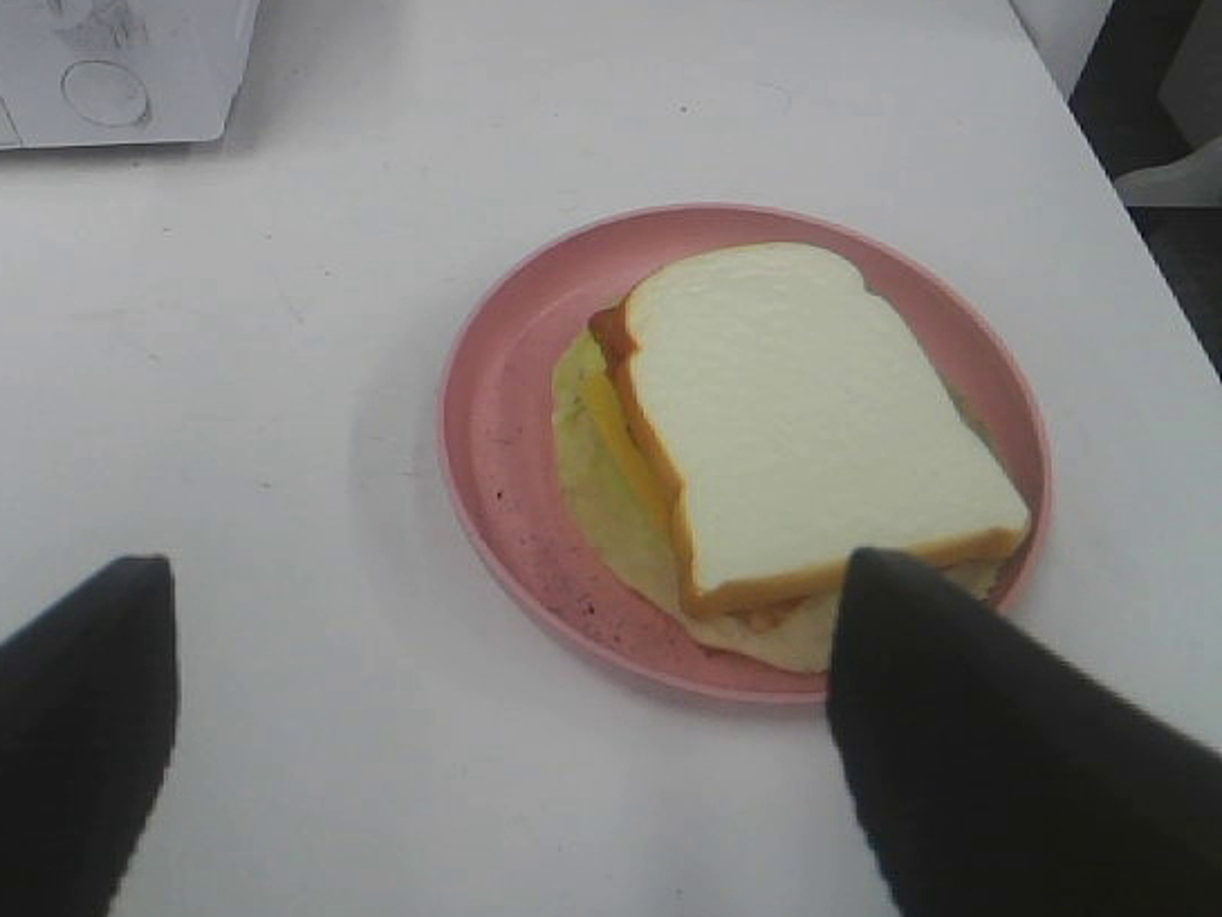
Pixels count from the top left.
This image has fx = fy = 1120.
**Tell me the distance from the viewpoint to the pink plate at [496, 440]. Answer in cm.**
Somewhere near 41.5 cm.

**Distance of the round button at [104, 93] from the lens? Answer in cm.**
Roughly 49.7 cm from the viewpoint.

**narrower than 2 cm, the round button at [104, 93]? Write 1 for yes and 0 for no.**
0

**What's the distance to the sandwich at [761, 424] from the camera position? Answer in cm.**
Looks like 36.3 cm.

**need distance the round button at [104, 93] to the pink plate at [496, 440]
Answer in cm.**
About 24.2 cm.

